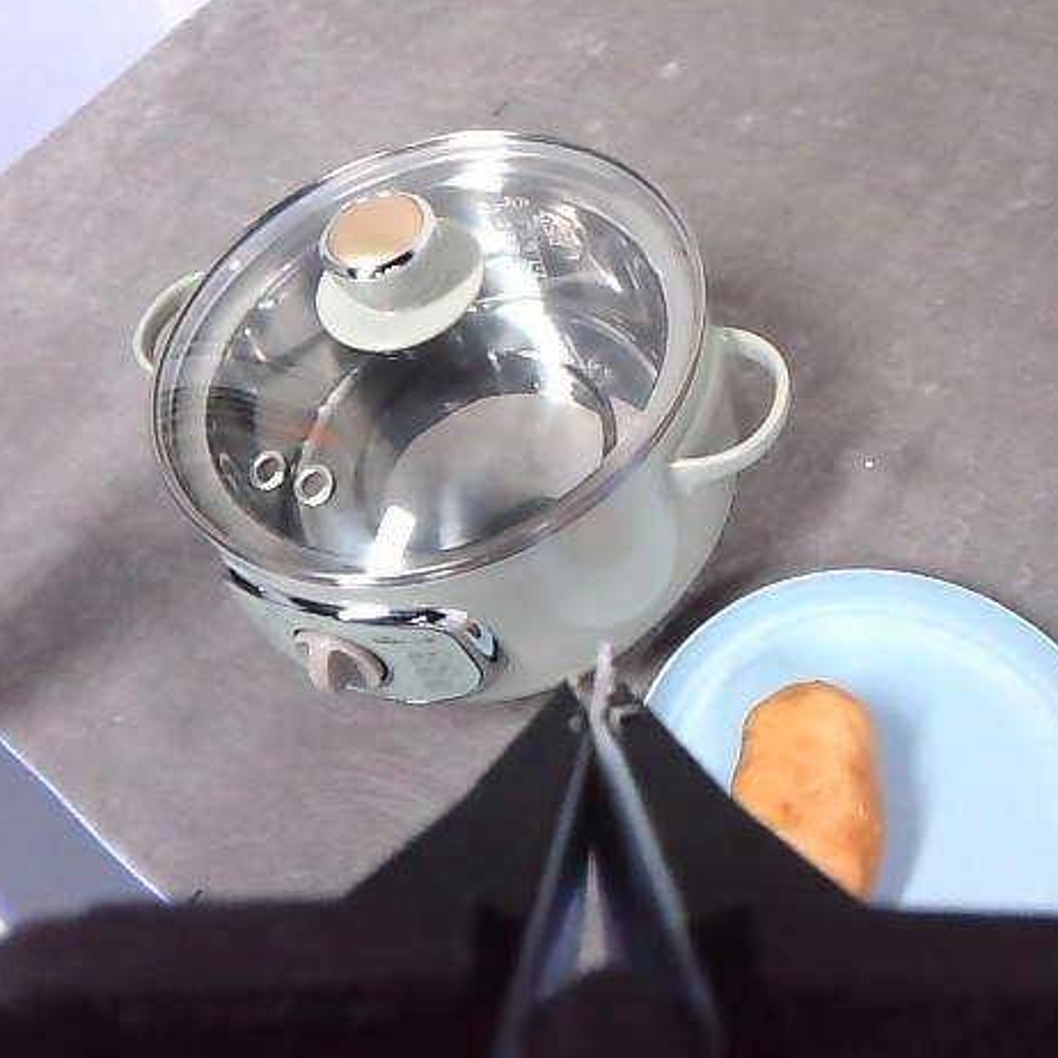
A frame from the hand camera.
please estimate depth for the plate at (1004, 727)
43.2 cm.
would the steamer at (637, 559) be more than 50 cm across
No.
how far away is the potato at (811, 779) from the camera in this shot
38.7 cm.
